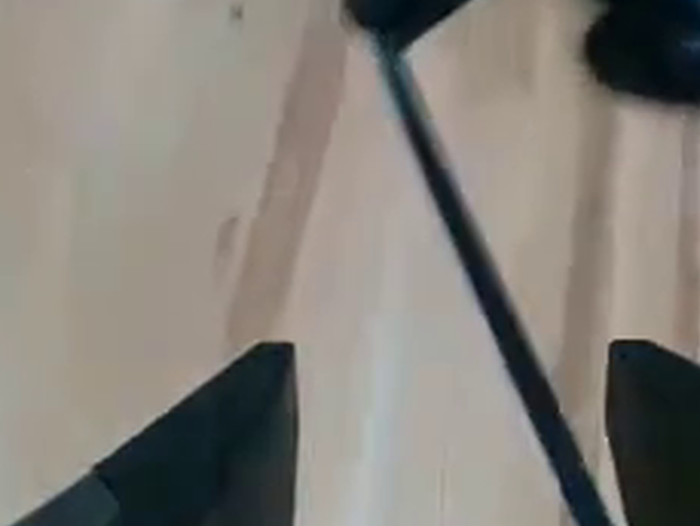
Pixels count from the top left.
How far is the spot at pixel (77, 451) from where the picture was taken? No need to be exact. About 22 cm from the camera.
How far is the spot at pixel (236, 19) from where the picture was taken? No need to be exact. About 28 cm from the camera.
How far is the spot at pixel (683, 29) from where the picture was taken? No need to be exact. About 37 cm from the camera.
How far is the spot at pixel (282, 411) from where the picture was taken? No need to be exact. About 9 cm from the camera.
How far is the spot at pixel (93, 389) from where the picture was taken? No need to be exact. About 23 cm from the camera.
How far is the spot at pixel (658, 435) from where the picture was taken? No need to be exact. About 9 cm from the camera.
